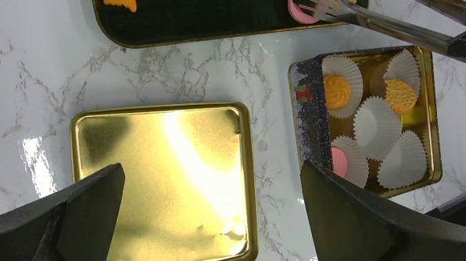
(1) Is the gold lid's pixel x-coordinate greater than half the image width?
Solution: no
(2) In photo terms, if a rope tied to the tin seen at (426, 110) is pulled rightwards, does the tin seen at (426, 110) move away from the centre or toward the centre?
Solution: away from the centre
